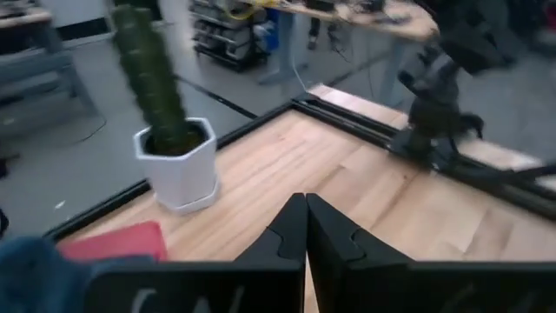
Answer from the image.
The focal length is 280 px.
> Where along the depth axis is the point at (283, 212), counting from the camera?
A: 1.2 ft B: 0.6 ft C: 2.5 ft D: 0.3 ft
D
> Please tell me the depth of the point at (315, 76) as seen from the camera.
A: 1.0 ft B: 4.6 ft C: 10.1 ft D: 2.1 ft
C
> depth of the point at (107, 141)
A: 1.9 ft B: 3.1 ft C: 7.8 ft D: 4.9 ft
C
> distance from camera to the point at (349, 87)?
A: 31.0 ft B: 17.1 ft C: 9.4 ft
C
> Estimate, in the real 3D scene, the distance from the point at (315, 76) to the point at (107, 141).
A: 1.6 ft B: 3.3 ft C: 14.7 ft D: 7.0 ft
D
